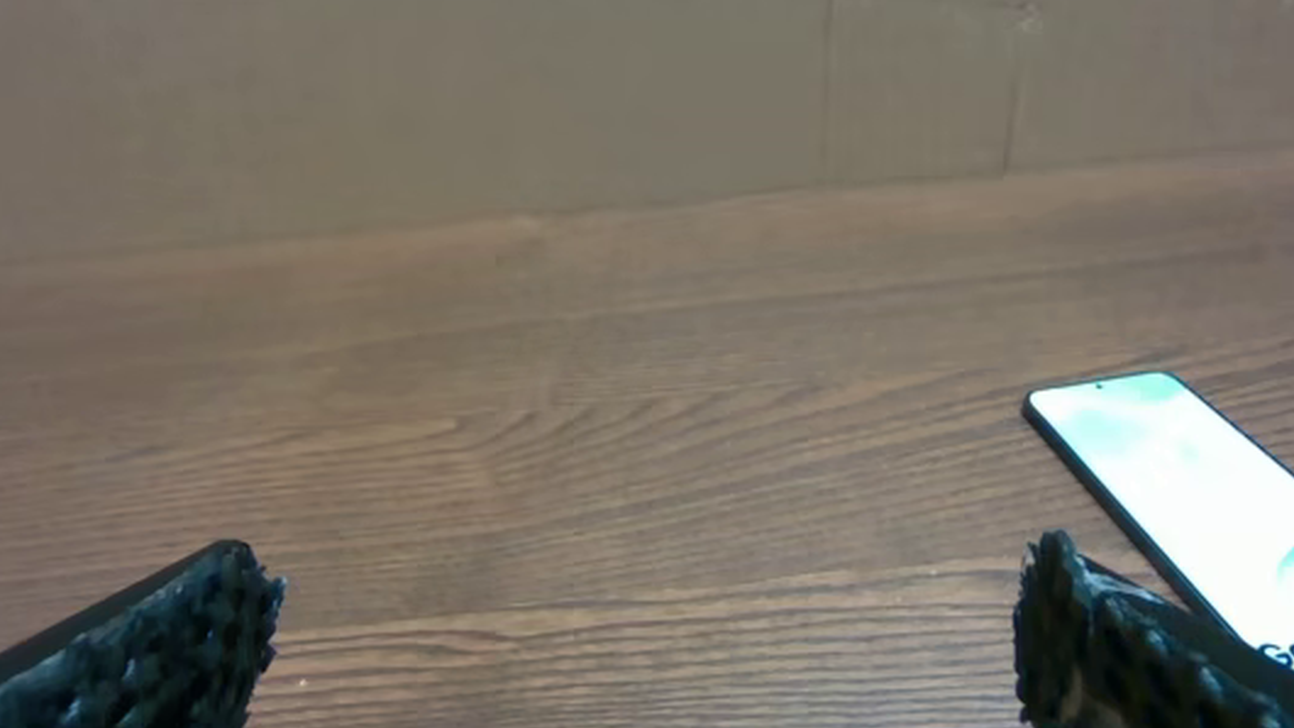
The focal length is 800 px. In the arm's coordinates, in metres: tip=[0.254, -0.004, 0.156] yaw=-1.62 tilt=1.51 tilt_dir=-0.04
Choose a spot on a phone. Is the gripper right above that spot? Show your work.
Phone: pixel (1263, 555)
Where the gripper would land: below the image
Error right in the image ≈ 0.213 m
Error up in the image ≈ 0.137 m
Image right, in the arm's axes = (cos(yaw), sin(yaw)) = (cos(-1.62), sin(-1.62)) = (-0.049, -0.999)
Image up, in the arm's axes = (-sin(yaw), cos(yaw)) = (0.999, -0.049)
Move = error right × image right + error up × image up = 0.213 × (-0.049, -0.999) + 0.137 × (0.999, -0.049) = (0.126, -0.220) m
Target = tip + move = (0.254, -0.004) + (0.126, -0.220) = (0.380, -0.224) m
Length of the move = √(0.126² + (-0.220)²) = 0.254 m
Lined up (within 0.02 m)? 0.254 ≥ 0.02, so no
